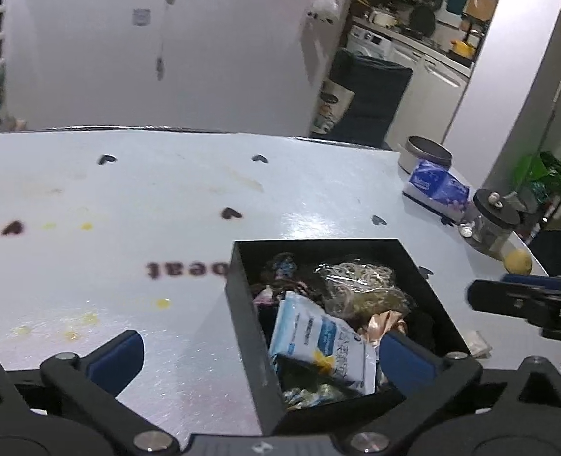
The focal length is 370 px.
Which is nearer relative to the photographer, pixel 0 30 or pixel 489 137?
pixel 0 30

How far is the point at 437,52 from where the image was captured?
2034 millimetres

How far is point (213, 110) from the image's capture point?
1.244 metres

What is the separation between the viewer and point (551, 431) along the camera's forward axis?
0.165 ft

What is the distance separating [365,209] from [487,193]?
23.2cm

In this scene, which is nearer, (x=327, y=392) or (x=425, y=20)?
(x=327, y=392)

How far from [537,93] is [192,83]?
1641 mm

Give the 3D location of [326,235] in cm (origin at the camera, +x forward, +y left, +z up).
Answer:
(50.3, -6.4, -1.1)

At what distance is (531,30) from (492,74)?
0.365 metres

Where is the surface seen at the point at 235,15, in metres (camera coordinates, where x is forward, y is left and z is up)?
(1.044, 0.136, 0.693)

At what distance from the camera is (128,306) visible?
1.102ft

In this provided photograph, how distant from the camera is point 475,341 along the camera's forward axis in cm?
39.7

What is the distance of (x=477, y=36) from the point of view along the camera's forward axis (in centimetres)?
187.3

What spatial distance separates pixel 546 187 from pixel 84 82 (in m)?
2.139

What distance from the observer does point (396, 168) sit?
0.741 m

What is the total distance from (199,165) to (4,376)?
0.523 metres

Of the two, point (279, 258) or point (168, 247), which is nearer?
point (279, 258)

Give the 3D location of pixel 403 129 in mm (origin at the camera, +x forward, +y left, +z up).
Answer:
(2434, -871, 703)

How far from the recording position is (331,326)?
300 mm

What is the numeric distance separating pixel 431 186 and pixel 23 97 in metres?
1.257

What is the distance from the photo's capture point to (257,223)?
0.487 m

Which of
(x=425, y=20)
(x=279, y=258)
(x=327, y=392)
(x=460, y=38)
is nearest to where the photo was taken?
(x=327, y=392)

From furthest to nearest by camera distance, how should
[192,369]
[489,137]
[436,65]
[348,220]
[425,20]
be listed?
[425,20] → [436,65] → [489,137] → [348,220] → [192,369]
